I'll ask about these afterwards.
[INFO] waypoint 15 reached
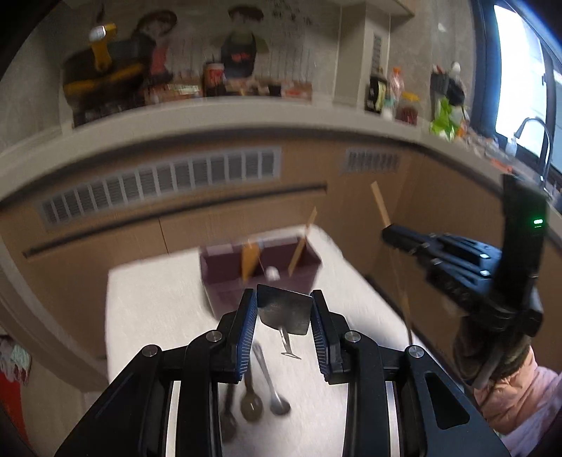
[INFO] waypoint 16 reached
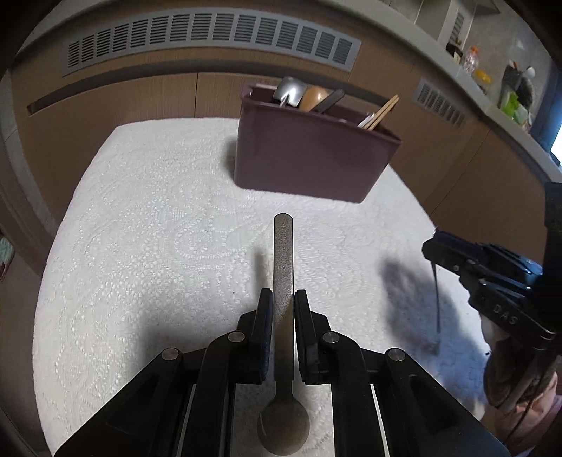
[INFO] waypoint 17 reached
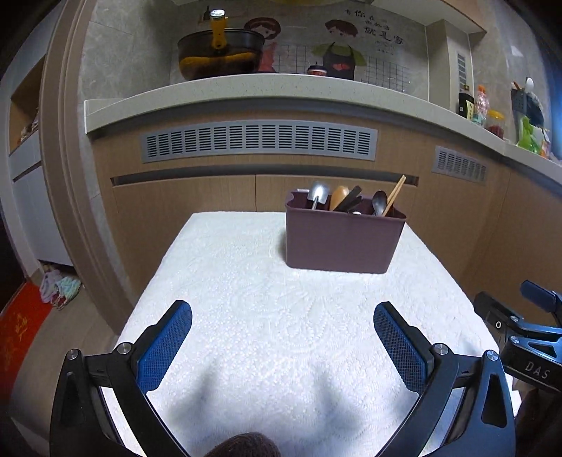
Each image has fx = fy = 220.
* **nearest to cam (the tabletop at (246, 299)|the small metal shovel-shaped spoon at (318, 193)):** the tabletop
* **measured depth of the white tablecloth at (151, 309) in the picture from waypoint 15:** 13.4 inches
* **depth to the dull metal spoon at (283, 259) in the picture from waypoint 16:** 5.2 inches
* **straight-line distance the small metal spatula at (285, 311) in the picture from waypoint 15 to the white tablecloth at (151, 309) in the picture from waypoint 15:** 13.5 inches
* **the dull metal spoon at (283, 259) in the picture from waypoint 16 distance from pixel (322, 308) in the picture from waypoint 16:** 2.8 inches
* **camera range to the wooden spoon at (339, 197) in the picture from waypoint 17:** 13.3 inches
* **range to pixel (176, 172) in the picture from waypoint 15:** 14.9 inches
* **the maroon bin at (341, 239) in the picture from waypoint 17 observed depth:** 12.1 inches
